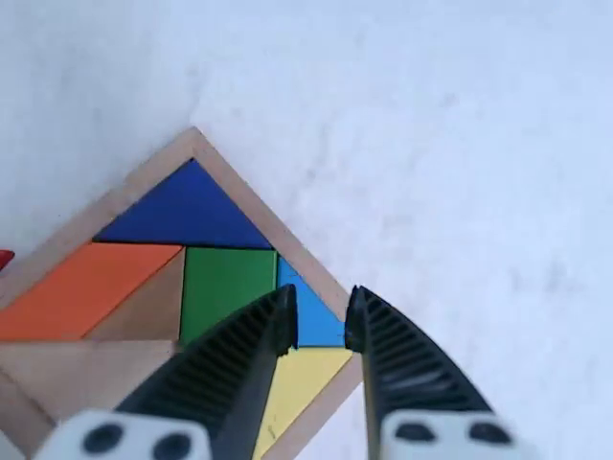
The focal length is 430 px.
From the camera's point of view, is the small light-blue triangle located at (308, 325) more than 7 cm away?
yes

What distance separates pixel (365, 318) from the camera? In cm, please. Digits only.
11.1

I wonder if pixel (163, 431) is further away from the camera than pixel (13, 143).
no

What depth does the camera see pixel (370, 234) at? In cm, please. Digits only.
18.8

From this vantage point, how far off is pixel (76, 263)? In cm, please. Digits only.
16.2

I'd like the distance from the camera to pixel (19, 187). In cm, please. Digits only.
16.4

